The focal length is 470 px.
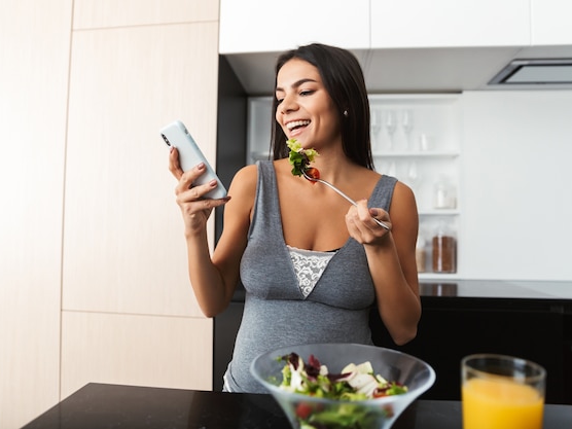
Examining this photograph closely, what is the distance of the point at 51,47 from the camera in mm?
2003

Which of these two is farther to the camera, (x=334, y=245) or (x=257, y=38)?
(x=257, y=38)

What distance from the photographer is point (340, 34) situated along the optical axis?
1.89 m

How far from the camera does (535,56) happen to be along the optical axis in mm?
1927

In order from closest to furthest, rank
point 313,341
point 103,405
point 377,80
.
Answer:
point 103,405
point 313,341
point 377,80

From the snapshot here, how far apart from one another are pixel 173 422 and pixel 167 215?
1.31 metres

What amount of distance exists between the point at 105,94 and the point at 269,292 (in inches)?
53.5

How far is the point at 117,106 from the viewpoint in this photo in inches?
77.0

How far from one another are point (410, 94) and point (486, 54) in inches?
19.2

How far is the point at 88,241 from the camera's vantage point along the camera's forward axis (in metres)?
1.94

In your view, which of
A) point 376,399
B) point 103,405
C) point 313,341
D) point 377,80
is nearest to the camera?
point 376,399

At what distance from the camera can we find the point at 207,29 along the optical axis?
1940 mm

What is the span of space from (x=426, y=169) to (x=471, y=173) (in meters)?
0.21

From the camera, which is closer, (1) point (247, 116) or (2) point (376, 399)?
(2) point (376, 399)

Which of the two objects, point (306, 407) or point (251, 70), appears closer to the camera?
point (306, 407)

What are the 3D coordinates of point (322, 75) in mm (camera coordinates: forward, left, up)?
(1145, -88, 338)

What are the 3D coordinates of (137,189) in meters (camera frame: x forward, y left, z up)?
(1.93, 0.62, 0.10)

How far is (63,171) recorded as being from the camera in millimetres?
1970

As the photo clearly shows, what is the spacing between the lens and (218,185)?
35.7 inches

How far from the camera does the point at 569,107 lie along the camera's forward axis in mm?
2273

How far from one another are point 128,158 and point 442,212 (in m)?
1.46

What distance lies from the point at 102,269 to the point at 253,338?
1.15m

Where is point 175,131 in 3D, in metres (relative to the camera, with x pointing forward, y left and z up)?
(0.88, 0.21, 0.16)
